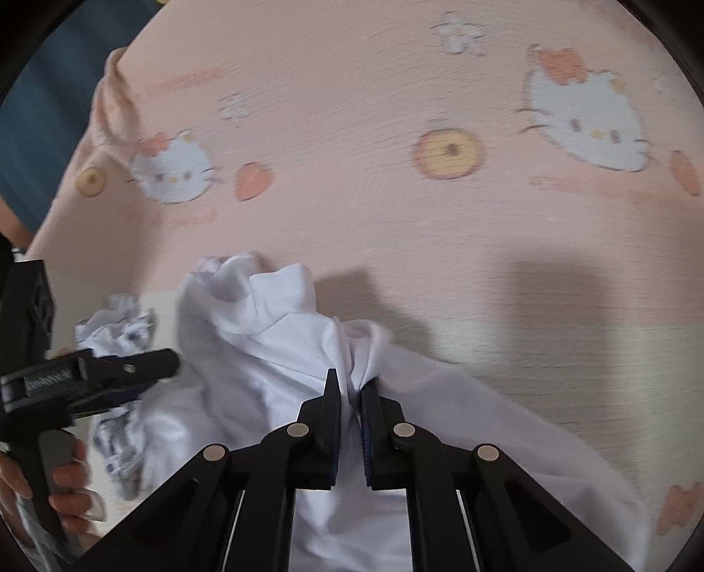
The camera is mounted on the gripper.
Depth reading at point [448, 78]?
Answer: about 0.181 metres
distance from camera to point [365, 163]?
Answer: about 0.250 metres
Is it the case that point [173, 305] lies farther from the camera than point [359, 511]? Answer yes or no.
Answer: yes
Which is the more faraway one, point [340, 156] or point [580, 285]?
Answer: point [340, 156]
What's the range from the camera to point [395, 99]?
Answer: about 0.214 metres
